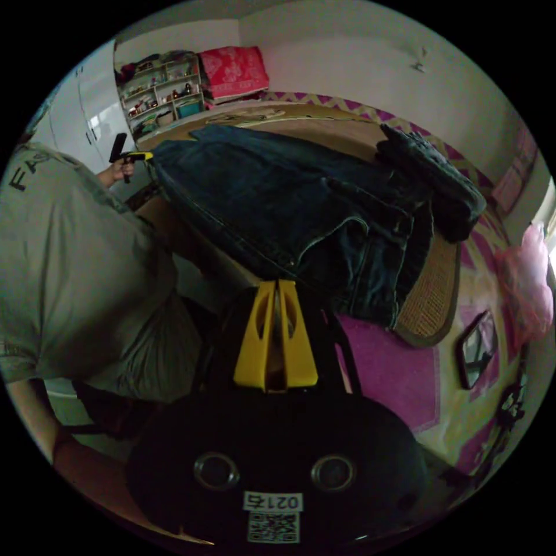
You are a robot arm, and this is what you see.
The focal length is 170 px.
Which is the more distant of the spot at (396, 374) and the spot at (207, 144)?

The spot at (207, 144).

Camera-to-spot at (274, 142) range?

20.3 inches.

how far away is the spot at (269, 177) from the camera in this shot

13.5 inches.

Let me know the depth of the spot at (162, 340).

13.2 inches.

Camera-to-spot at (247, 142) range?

20.3 inches.

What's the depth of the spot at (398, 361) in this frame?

8.0 inches.

